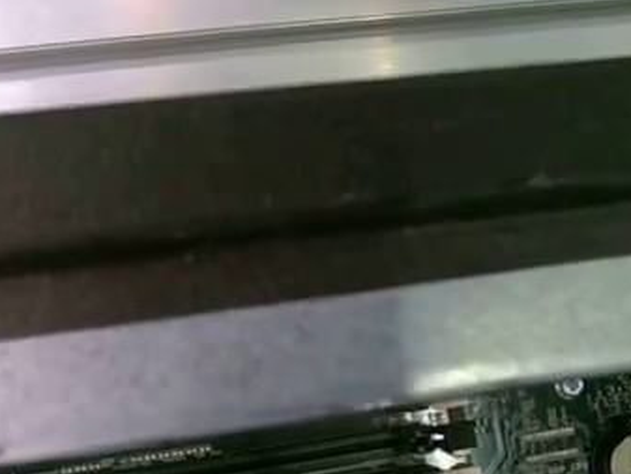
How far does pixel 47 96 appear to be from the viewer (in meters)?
0.214

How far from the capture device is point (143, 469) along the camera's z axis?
0.577 feet

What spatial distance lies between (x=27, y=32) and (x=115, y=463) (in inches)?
5.05

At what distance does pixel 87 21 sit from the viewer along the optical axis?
8.70 inches

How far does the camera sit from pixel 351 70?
234mm

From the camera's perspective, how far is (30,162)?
0.038 meters

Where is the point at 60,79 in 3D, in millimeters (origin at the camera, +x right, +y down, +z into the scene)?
(-75, -46, 216)

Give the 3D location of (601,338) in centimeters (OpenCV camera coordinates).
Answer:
(1.7, 0.6, 4.4)

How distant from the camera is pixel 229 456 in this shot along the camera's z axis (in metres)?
0.180

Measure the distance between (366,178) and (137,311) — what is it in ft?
0.047

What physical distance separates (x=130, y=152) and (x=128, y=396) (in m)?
0.013

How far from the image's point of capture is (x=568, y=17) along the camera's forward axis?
25.2cm

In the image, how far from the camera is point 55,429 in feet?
0.121

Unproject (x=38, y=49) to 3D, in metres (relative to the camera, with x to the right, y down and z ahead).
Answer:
(-0.082, -0.055, 0.216)

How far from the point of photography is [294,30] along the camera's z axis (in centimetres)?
23.3
